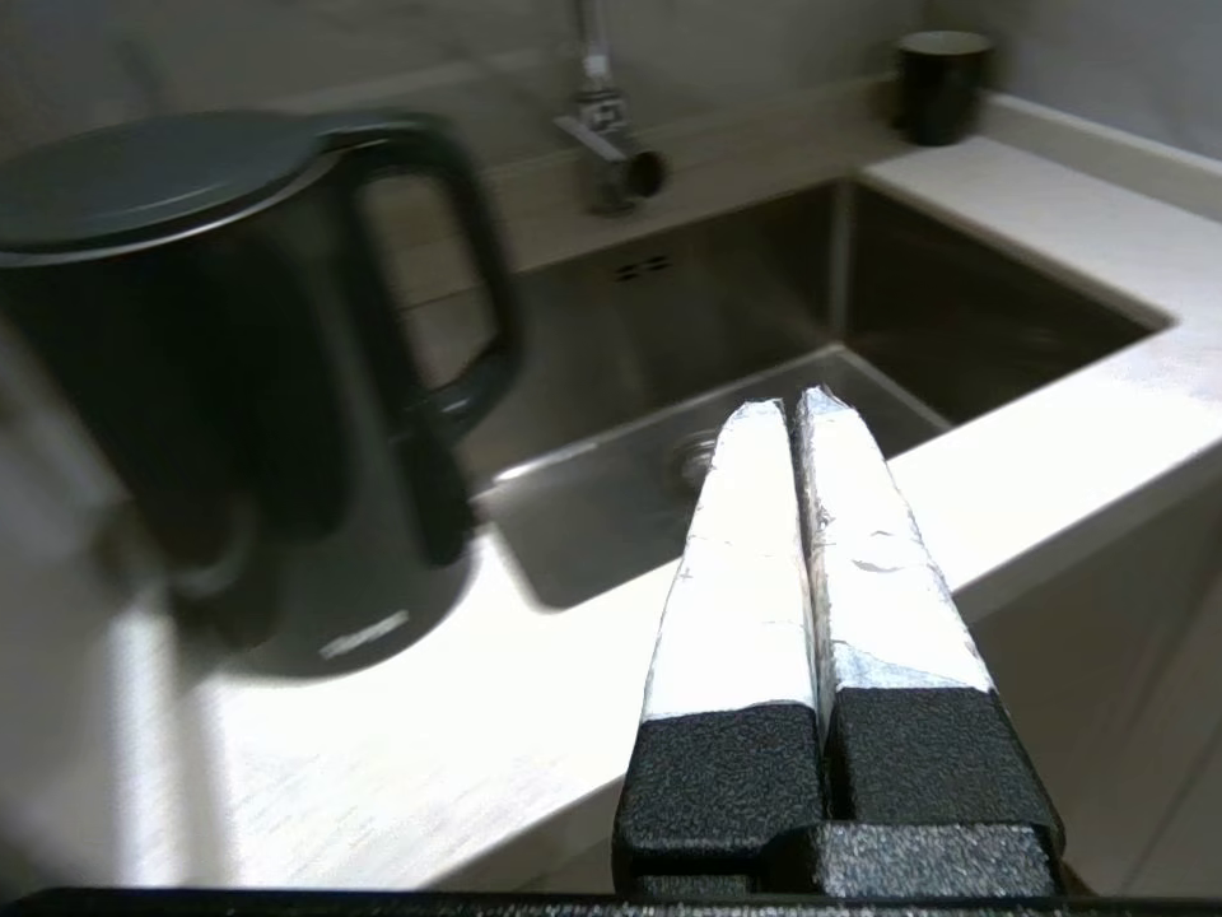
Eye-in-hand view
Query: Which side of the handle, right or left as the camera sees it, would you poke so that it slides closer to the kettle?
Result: right
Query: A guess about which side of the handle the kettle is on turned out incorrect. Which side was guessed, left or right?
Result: right
